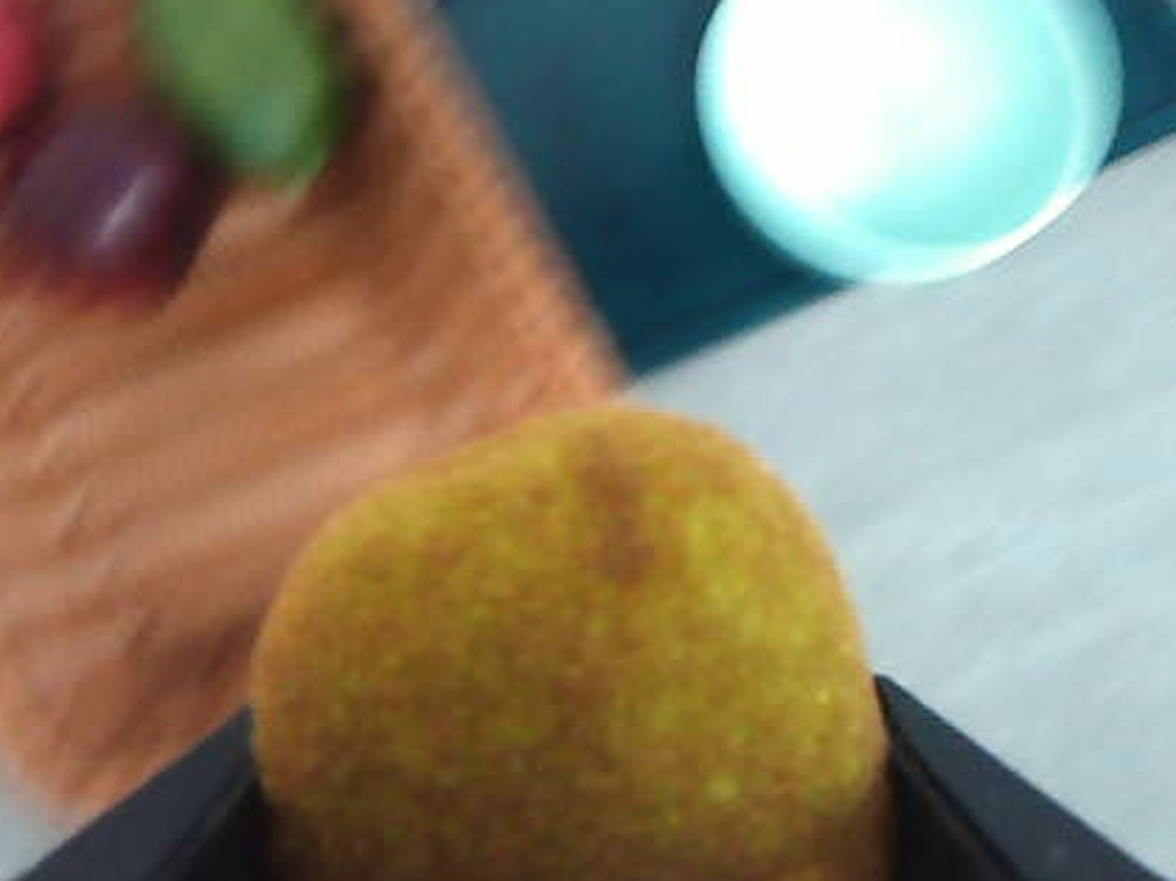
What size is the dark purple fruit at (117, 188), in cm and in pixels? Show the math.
Actual size ≈ 5.6 cm
Opposite edges: (68, 287), (153, 116)
Size in the image = √((153 - 68)² + (287 - 116)²) = 191 px
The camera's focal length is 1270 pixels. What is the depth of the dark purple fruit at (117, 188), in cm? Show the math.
Distance from the camera = focal length · actual size / size in the image = 1270 · 5.6 / 191 = 37.2 cm
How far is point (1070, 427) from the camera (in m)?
0.438
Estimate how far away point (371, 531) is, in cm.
10.2
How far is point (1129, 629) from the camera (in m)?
0.426
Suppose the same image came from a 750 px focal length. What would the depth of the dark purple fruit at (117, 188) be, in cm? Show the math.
Distance from the camera = focal length · actual size / size in the image = 750 · 5.6 / 191 = 22.0 cm
